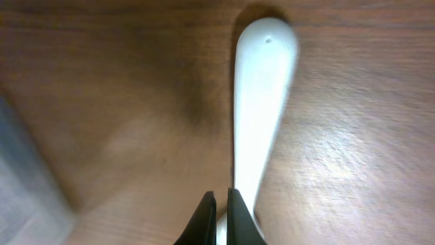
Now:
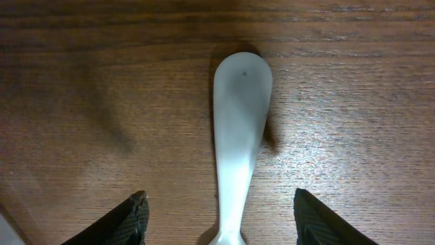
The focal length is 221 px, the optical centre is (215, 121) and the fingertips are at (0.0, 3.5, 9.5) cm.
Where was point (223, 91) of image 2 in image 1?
[245, 60]
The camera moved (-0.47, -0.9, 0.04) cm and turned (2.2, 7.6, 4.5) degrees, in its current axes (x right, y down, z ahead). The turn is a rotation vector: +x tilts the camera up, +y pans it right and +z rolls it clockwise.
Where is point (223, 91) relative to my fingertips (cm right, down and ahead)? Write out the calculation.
Same point in image 1: (245, 60)
Lens distortion: small
Corrected for the turn = (245, 60) rotated by (-2.2, -7.6, -4.5) degrees = (211, 68)
Disparity in y = 68 - 91 = -23 px
Pixels from centre = 68 - 121 = -53 px
Depth = (focal length * move down - pixels from centre * move ahead) / disparity = (221 * (-0.9) - (-53) * 0.04) / (-23) = (-198.9 - (-2.12)) / (-23) = -196.78 / (-23) = 8.6 cm
Right of the camera = (x - centre x) * depth / focal length = (223 - 215) * 8.6 / 221 = 0.3 cm
Down from the camera = (y - centre y) * depth / focal length = (91 - 121) * 8.6 / 221 = -1.2 cm
Offset = (right, down, depth) - fingertips = (0.3, -1.2, 8.6) - (0.0, 3.5, 9.5) = (0.3, -4.7, -0.9) cm
Between the fingers? no
